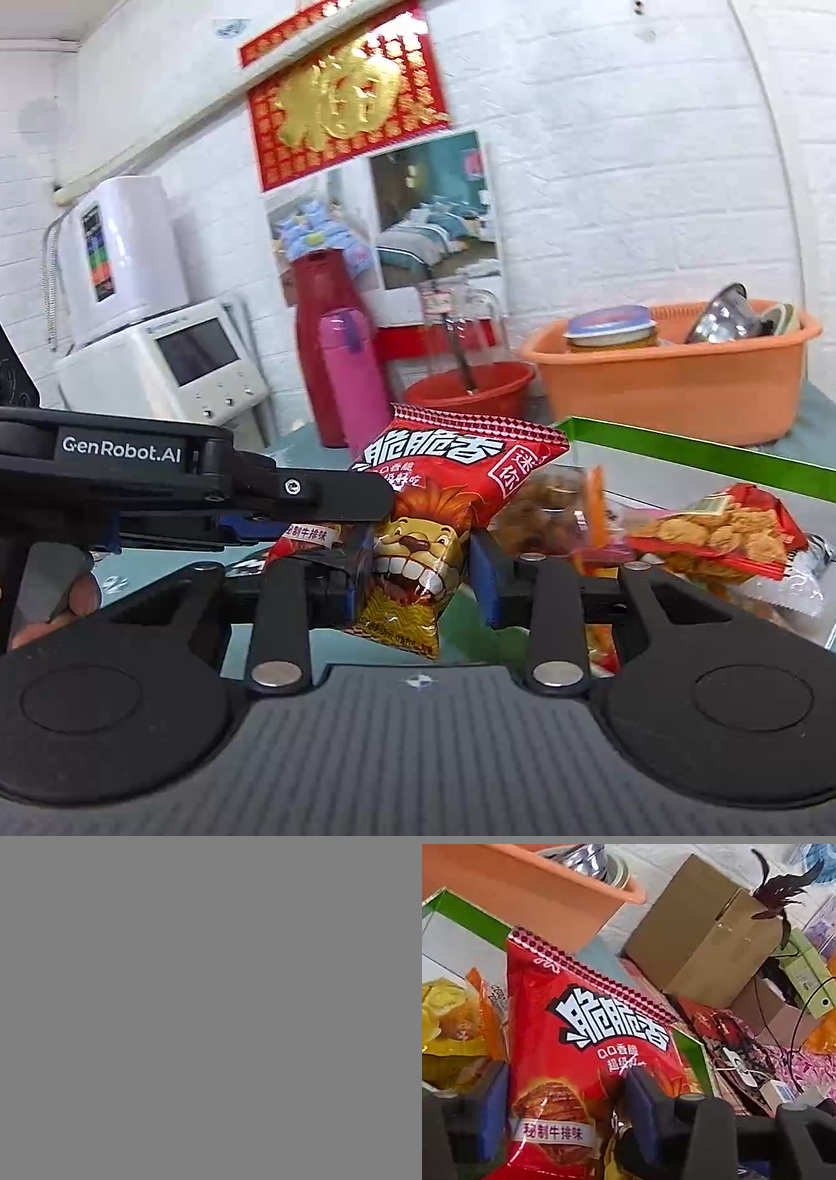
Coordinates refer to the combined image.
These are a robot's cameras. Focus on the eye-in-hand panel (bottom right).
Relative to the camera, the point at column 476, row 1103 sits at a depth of 10.2 centimetres.
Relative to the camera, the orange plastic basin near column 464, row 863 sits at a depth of 38.0 centimetres.
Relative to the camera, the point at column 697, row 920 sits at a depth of 84.5 centimetres.
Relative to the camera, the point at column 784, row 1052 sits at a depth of 107.1 centimetres.
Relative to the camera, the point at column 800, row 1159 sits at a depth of 7.6 centimetres.
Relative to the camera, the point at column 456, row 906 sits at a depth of 35.2 centimetres.
